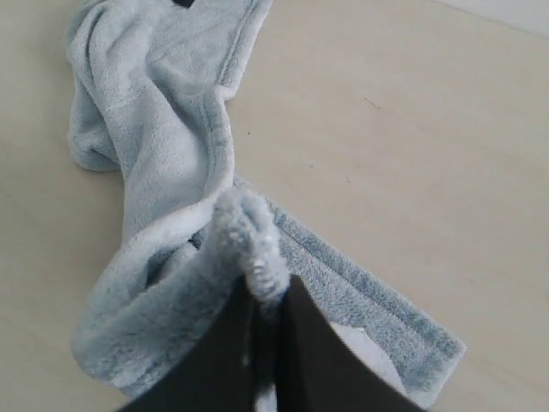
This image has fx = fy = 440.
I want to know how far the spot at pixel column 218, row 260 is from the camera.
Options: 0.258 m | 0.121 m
0.121 m
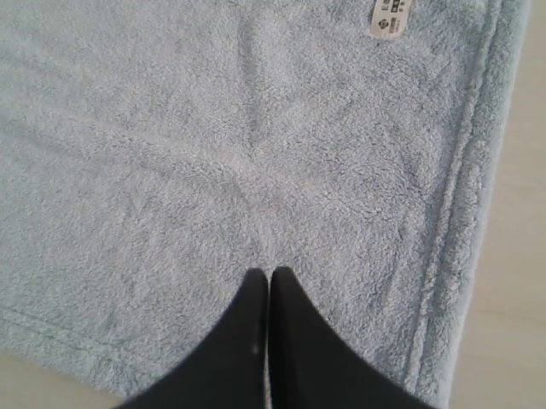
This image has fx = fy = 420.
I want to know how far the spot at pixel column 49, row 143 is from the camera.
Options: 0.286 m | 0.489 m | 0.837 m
0.286 m
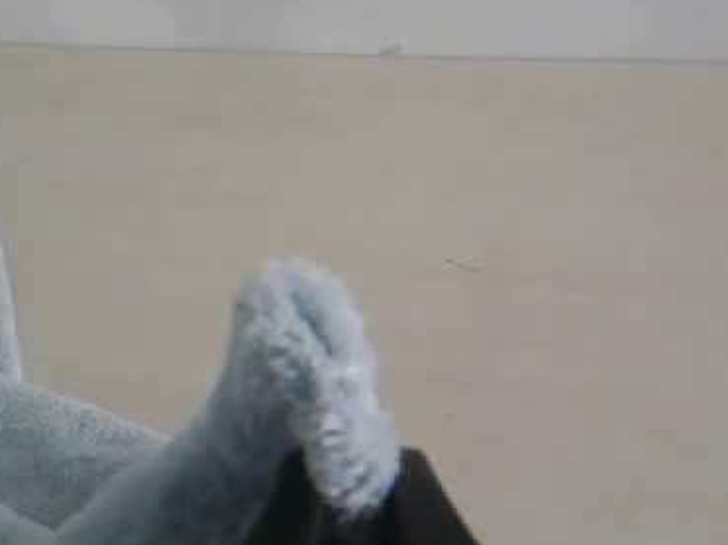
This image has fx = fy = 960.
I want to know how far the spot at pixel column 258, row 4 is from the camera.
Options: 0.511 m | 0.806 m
0.806 m
